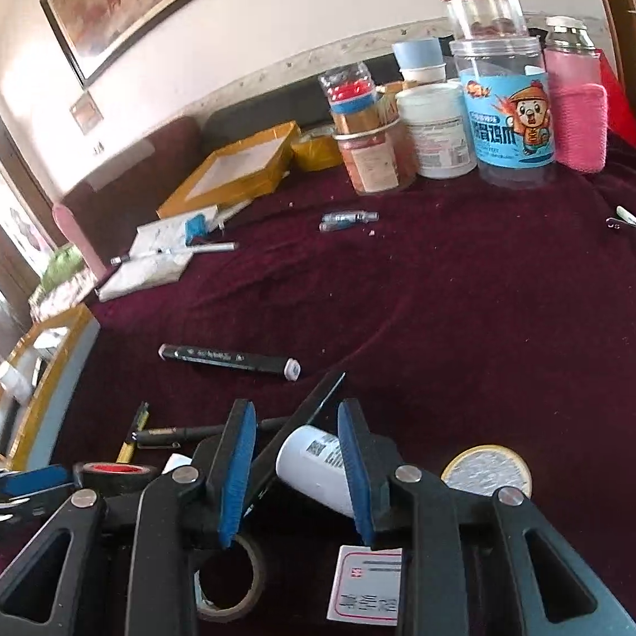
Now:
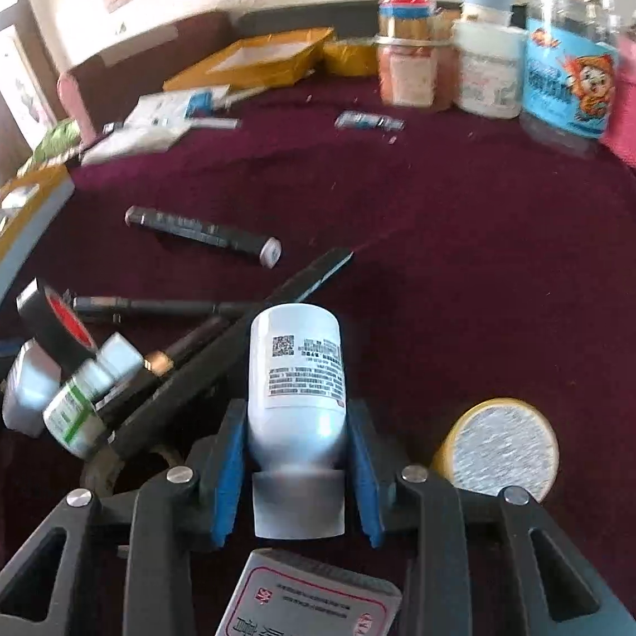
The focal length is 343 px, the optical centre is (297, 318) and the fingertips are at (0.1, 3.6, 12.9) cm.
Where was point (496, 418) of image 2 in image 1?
[481, 459]
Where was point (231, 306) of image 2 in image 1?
[270, 422]
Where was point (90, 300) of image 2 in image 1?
[148, 432]
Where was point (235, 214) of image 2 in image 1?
[254, 339]
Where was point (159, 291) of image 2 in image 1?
[207, 417]
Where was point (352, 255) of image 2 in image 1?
[359, 355]
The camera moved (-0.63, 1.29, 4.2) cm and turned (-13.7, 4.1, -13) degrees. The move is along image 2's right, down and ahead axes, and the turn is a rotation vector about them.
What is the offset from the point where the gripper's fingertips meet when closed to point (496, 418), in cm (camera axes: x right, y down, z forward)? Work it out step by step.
In image 1: (481, 459)
Lens distortion: noticeable, but triangulation still works here
With the camera's turn undone = (481, 459) rotated by (13.7, -4.1, 13) degrees = (415, 398)
Disparity in x = 415 - 496 = -81 px
Pixels from centre = 415 - 297 = 118 px
Depth = (focal length × move right - pixels from centre × move ahead) / disparity = (343 × (-0.63) - 118 × 4.2) / (-81) = (-216.09 - 495.6) / (-81) = -711.69 / (-81) = 8.8 cm
Right of the camera ≈ 6.0 cm
Down from the camera ≈ 3.0 cm
From the fingertips = (right, down, depth) - fingertips = (6.0, 3.0, 8.8) - (0.1, 3.6, 12.9) = (5.9, -0.6, -4.1) cm
Between the fingers? no
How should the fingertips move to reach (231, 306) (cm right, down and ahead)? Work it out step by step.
In image 1: (270, 422)
Lens distortion: too large to triangulate
Depth by eye ≈ 17.2 cm
Right of the camera = (x - centre x) × depth / focal length = (231 - 297) × 17.2 / 343 = -3.3 cm
Down from the camera = (y - centre y) × depth / focal length = (306 - 318) × 17.2 / 343 = -0.6 cm
From the fingertips = (right, down, depth) - fingertips = (-3.3, -0.6, 17.2) - (0.1, 3.6, 12.9) = (-3.4, -4.2, 4.3) cm
Between the fingers? no
